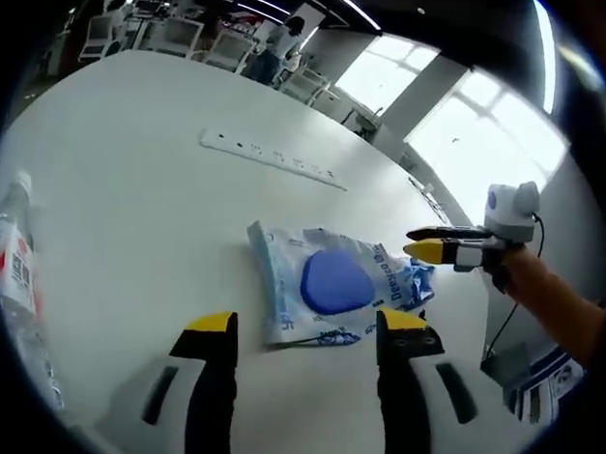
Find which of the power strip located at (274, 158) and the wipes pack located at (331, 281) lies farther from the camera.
The power strip
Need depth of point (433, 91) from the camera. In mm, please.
1881 millimetres
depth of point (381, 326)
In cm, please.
9.5 centimetres
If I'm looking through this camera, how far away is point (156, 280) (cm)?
11.6 centimetres
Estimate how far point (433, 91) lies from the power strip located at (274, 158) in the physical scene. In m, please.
2.969 metres
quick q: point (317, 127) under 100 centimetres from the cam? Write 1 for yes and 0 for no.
1
